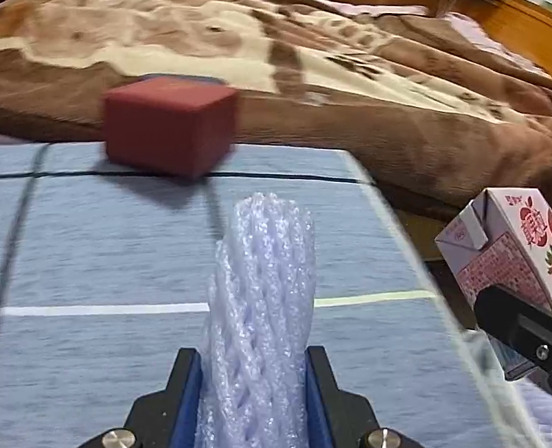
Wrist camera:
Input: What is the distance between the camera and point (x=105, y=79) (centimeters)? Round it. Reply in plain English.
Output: It's roughly 62 cm from the lens.
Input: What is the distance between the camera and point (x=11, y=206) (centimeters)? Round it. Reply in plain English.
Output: It's roughly 30 cm from the lens.
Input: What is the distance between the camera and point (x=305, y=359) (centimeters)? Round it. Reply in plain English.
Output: It's roughly 11 cm from the lens.
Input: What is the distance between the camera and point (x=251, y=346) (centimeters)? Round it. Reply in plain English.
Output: It's roughly 11 cm from the lens.
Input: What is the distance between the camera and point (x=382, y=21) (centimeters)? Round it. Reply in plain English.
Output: It's roughly 168 cm from the lens.
